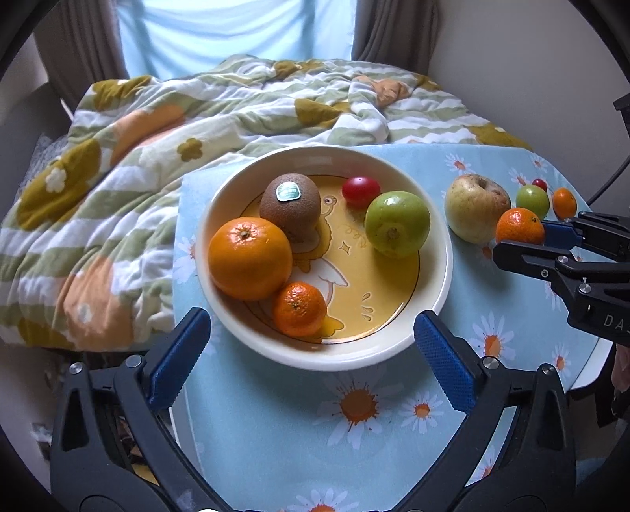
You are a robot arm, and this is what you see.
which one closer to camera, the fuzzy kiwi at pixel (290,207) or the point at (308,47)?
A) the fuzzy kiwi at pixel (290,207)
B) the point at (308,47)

A)

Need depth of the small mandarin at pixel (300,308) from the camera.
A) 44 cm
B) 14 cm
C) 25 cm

B)

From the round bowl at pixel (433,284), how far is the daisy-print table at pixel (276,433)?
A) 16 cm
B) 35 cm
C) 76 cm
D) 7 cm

A)

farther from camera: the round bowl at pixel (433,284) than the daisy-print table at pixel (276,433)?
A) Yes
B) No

A)

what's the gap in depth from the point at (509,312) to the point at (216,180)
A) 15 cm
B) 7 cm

B)

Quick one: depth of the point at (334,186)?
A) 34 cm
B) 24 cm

B)

